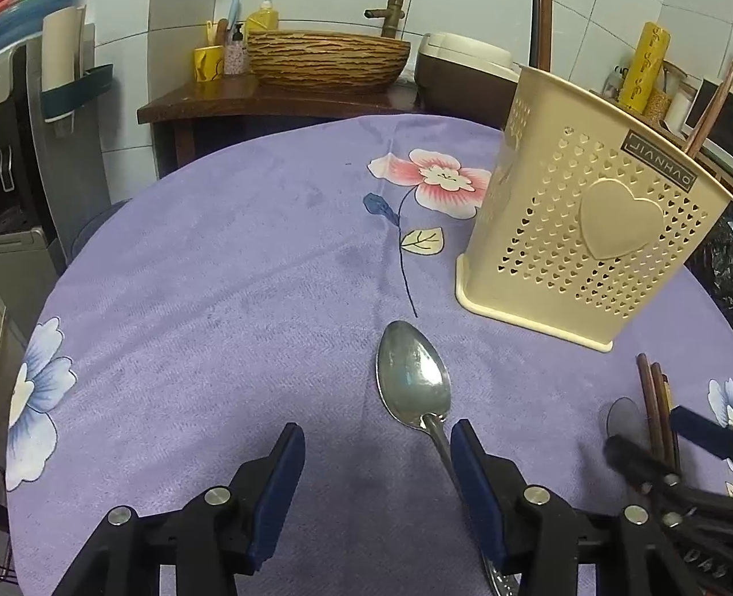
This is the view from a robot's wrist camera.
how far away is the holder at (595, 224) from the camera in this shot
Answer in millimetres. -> about 159 millimeters
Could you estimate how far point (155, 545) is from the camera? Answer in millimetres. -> about 57 millimeters
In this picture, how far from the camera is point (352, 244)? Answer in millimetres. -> about 253 millimeters
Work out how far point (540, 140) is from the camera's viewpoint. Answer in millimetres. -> about 140 millimeters
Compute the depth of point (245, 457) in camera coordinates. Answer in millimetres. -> about 135 millimeters
